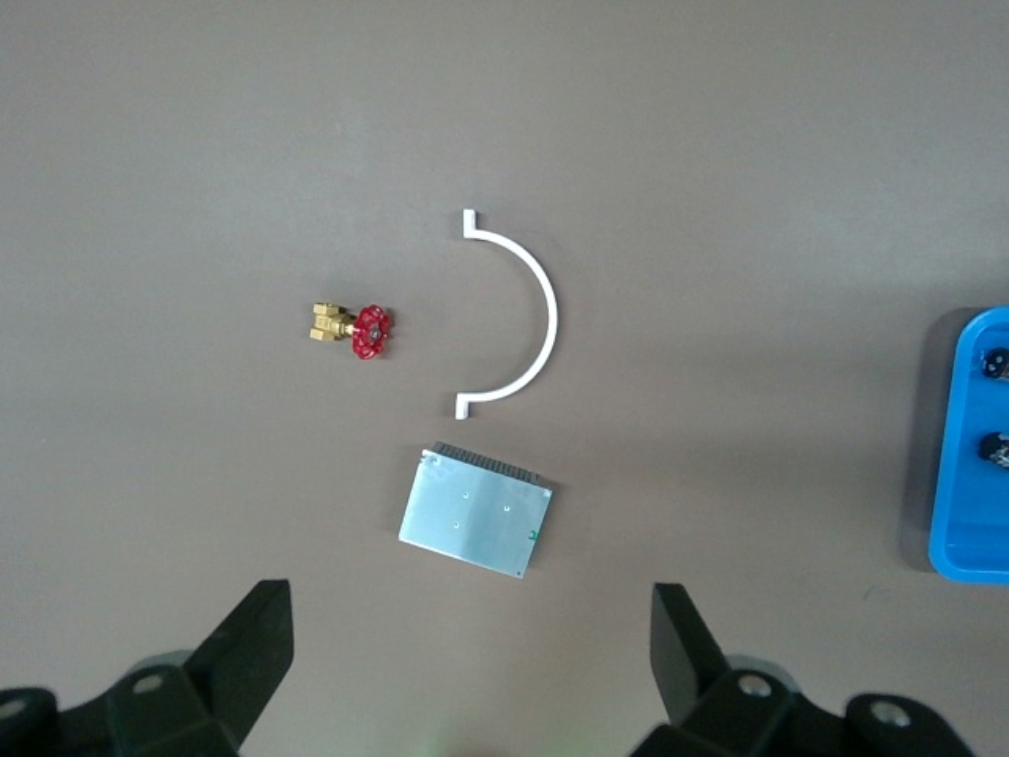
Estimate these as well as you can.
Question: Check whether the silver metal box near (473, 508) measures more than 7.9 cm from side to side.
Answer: yes

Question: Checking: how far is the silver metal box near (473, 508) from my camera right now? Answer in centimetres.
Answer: approximately 59.2 cm

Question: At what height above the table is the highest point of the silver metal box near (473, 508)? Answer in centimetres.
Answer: approximately 3.7 cm

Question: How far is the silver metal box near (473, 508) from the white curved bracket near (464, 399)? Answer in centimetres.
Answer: approximately 10.6 cm

